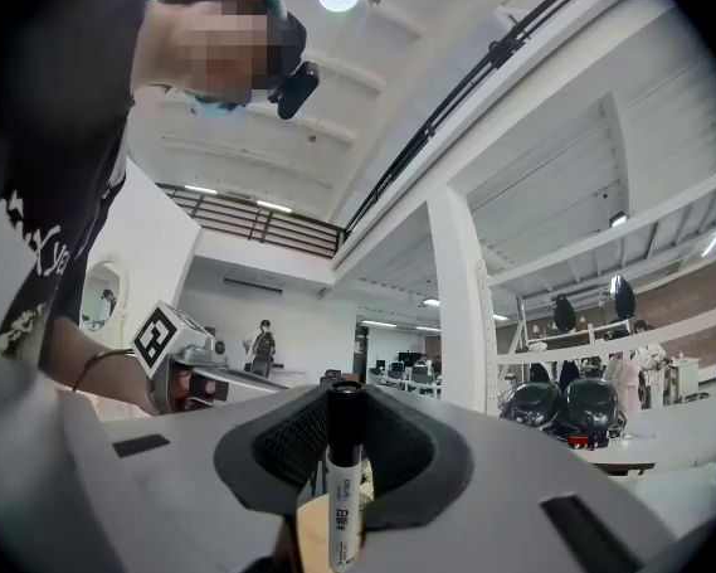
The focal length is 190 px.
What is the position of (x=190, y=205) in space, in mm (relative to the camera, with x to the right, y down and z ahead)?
(-3090, -1564, 2710)

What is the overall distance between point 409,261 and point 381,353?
3643 millimetres

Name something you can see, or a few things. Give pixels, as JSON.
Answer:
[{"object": "black cap", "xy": [345, 423]}]

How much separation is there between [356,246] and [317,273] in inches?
39.15

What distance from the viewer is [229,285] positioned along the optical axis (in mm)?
3630

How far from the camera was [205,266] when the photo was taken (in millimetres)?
3456

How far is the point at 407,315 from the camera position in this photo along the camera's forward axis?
5716mm

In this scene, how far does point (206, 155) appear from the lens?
4216 mm

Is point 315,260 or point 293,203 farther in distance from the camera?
point 293,203

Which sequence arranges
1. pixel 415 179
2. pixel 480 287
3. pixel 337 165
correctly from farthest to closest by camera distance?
1. pixel 337 165
2. pixel 415 179
3. pixel 480 287

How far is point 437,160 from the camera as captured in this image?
4.543 ft

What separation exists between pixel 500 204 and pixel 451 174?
87.4cm

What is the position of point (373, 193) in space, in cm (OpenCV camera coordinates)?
(25.5, -152.5, 297.4)

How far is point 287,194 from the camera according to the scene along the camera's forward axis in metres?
5.85

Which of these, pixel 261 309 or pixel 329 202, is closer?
pixel 261 309

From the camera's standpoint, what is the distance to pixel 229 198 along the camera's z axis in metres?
3.04

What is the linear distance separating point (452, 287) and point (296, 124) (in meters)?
5.19

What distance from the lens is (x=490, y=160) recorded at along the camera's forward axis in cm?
101.7
